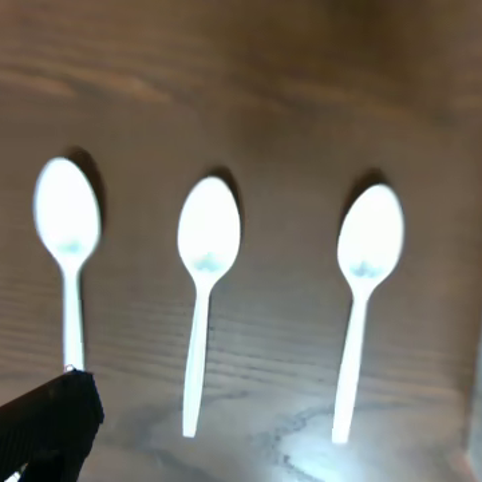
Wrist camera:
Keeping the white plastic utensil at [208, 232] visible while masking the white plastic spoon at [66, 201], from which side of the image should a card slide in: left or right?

Left

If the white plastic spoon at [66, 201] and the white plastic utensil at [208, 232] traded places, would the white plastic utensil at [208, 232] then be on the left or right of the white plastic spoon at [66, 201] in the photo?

Left

